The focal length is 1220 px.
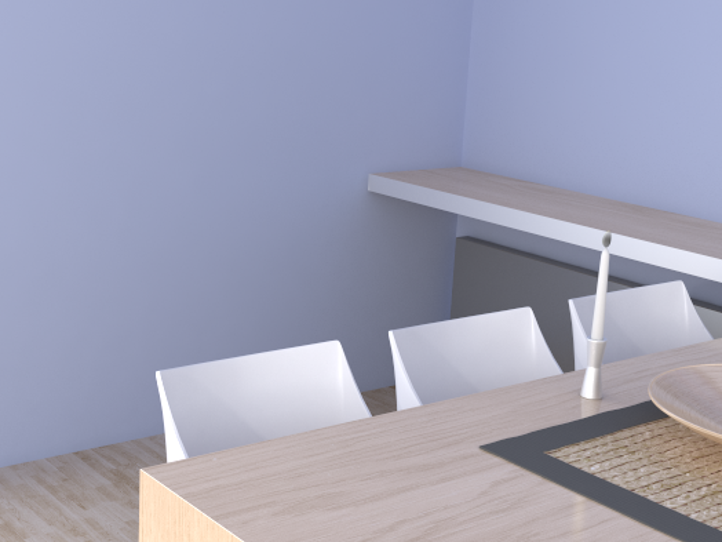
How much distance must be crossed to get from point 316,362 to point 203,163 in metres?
1.59

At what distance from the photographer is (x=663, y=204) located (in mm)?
4018

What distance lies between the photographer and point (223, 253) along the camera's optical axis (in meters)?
4.11

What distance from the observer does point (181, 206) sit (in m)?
3.97

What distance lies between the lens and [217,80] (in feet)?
13.0

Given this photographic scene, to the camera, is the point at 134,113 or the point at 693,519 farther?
the point at 134,113

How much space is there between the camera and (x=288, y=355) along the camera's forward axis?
2.53m

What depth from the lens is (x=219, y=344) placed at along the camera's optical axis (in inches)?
165

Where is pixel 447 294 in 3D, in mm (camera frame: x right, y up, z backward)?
(337, -91, -4831)

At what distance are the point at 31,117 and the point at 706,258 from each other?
77.5 inches

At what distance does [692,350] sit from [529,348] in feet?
1.23

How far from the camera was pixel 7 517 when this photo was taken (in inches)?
135

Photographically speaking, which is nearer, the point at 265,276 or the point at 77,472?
the point at 77,472

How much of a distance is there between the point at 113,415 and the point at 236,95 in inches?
44.3

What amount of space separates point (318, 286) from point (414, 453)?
2.27 meters

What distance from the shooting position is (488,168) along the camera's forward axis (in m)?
4.62

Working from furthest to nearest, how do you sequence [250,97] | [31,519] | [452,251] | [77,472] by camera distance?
[452,251] → [250,97] → [77,472] → [31,519]

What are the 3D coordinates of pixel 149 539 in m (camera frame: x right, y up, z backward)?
(-0.35, -0.45, -2.03)

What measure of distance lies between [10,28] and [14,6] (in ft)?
0.21

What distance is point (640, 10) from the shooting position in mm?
4003

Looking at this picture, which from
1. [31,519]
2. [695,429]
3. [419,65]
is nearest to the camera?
[695,429]

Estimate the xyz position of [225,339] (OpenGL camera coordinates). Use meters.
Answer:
(-0.47, -0.24, -4.20)

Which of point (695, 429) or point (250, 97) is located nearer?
point (695, 429)
